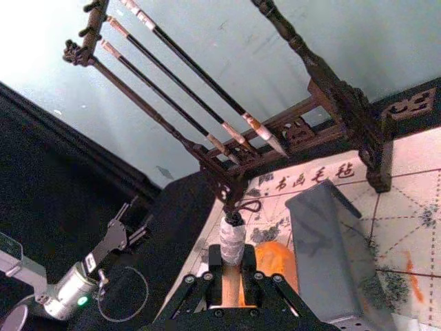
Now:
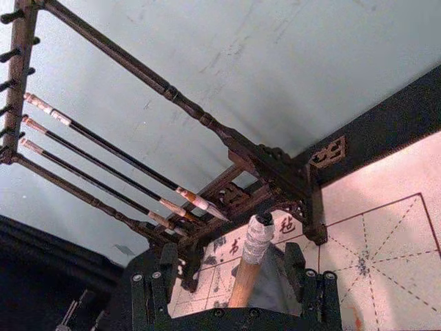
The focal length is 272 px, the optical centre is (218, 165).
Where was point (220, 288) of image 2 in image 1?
[262, 218]
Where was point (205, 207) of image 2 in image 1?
[267, 138]
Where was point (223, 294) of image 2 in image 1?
[264, 223]
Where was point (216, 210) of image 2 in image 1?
[277, 143]
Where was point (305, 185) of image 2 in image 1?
[379, 133]
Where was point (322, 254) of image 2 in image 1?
[381, 201]
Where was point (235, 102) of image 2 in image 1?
[318, 33]
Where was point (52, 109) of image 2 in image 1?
[139, 10]
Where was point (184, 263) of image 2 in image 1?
[228, 190]
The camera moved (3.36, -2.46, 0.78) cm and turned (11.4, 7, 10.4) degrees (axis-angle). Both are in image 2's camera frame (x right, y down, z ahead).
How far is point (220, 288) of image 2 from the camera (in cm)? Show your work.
In image 1: (262, 218)
Lens distortion: small
Corrected for the turn = (262, 218) rotated by (-11.4, -7, -10.4) degrees = (244, 269)
Parallax in x = 244 - 220 = 24 px
Pixels from centre = 244 - 218 = 26 px
Depth = (focal length · move right - pixels from centre · move ahead) / parallax = (272 · 3.36 - 26 · 0.78) / 24 = (913.92 - 20.28) / 24 = 893.64 / 24 = 37.2 cm
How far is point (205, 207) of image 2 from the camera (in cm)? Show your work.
In image 1: (267, 138)
Lens distortion: small
Corrected for the turn = (267, 138) rotated by (-11.4, -7, -10.4) degrees = (233, 187)
Parallax in x = 233 - 205 = 28 px
Pixels from centre = 233 - 218 = 15 px
Depth = (focal length · move right - pixels from centre · move ahead) / parallax = (272 · 3.36 - 15 · 0.78) / 28 = (913.92 - 11.7) / 28 = 902.22 / 28 = 32.2 cm
